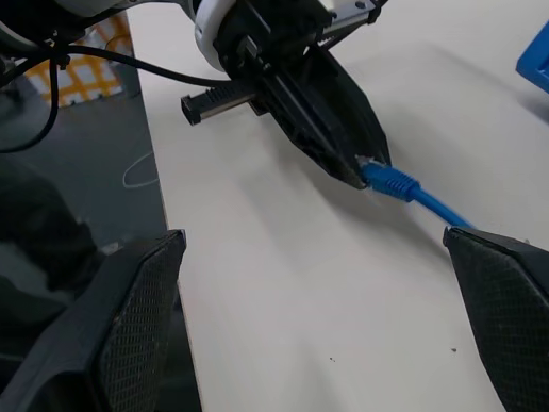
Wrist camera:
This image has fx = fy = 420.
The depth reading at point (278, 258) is 231 millimeters.
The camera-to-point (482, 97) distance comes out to 271 millimeters.
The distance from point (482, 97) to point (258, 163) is 153 millimeters.
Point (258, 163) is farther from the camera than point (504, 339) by 207 millimeters.
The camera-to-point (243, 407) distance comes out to 184 millimeters.
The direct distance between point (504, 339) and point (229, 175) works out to 223 millimeters.
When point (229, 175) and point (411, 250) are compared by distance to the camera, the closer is point (411, 250).
